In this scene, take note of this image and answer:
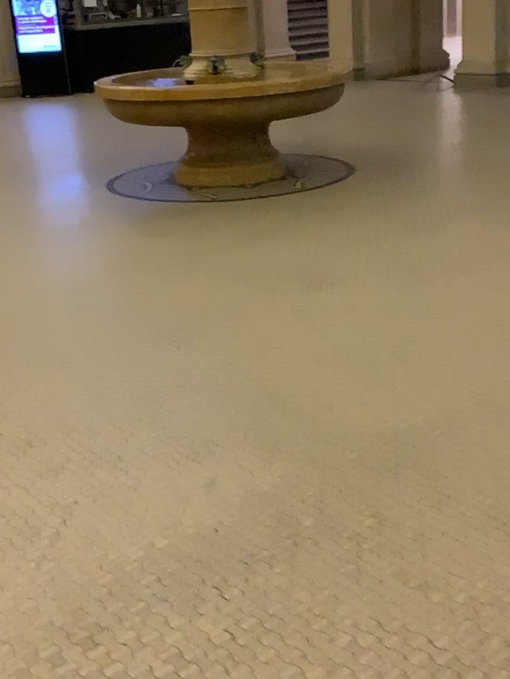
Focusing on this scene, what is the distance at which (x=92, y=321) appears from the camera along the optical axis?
4.45 metres

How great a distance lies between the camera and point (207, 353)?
3.99m

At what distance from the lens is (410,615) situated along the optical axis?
7.52ft

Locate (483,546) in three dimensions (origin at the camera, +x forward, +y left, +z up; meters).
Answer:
(2.53, -0.59, -0.53)

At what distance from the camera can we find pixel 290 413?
133 inches

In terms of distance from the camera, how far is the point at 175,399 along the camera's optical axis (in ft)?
11.7

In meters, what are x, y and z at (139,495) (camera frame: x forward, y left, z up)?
(2.91, 0.34, -0.46)

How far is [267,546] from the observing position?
2.60 meters

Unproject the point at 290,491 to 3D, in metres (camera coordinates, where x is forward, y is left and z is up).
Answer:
(2.87, -0.10, -0.44)

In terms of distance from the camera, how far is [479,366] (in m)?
3.66

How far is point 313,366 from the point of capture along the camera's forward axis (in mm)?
3772

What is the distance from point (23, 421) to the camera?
3460 mm
